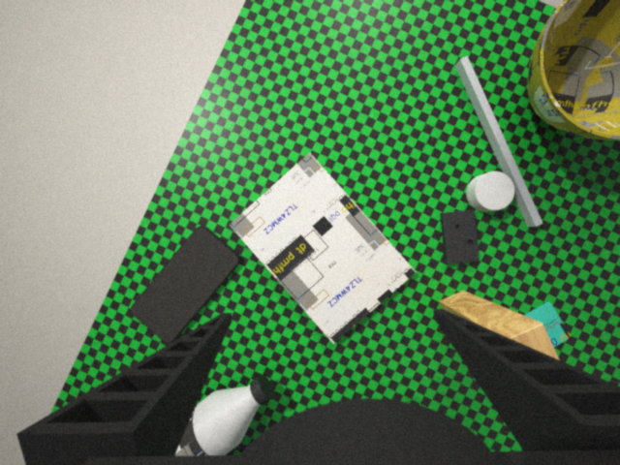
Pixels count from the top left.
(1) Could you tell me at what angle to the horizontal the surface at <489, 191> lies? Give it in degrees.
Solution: 0
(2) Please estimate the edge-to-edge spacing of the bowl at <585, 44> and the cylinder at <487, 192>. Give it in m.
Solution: 0.07
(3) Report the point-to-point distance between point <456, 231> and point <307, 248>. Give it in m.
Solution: 0.19
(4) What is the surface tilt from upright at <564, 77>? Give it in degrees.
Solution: 90
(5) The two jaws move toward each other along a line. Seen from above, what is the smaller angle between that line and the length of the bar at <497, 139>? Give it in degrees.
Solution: 67
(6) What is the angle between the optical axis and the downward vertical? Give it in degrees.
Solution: 2
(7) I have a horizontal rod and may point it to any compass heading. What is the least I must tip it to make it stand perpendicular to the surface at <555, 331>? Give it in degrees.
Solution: 90
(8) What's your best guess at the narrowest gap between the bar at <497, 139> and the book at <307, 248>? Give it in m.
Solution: 0.16
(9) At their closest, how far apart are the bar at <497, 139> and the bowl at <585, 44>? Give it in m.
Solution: 0.04
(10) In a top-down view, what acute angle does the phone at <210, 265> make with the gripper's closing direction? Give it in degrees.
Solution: 49
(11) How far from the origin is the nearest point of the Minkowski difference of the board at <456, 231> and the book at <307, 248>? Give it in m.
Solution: 0.04
